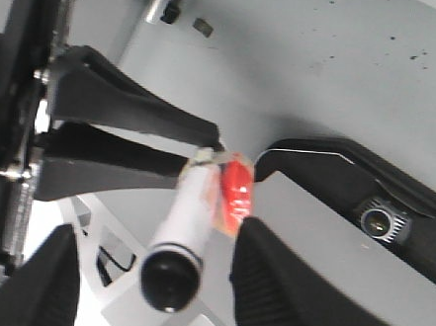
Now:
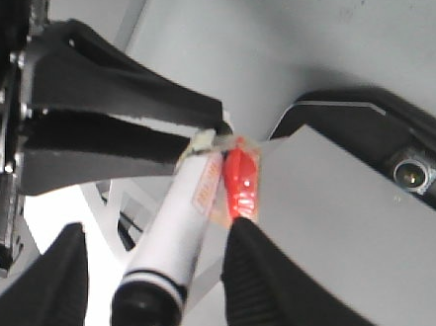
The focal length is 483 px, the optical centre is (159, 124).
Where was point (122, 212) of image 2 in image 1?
[101, 246]
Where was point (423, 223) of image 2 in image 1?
[389, 270]
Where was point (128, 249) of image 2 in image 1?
[105, 285]
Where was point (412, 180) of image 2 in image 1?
[379, 228]
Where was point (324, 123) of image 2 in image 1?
[295, 170]
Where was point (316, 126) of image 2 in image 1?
[288, 173]
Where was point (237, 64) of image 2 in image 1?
[213, 110]
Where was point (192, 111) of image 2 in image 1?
[194, 133]
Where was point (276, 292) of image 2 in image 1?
on the gripper
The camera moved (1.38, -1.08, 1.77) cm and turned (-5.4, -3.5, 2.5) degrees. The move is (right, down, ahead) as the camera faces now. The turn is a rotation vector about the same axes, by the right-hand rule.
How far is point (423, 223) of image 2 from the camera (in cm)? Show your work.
Match in image 1: (389, 270)
Lens distortion: small
Without the rotation = (389, 270) rotated by (5.4, 3.5, -2.5) degrees = (426, 215)
Parallax in y = 215 - 223 = -8 px, too small to triangulate
Depth ~ 75.0 cm
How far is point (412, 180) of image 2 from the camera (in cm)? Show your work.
Match in image 1: (379, 228)
Lens distortion: small
Without the rotation = (379, 228) rotated by (5.4, 3.5, -2.5) degrees = (416, 173)
Parallax in y = 173 - 180 = -7 px, too small to triangulate
Depth ~ 83.1 cm
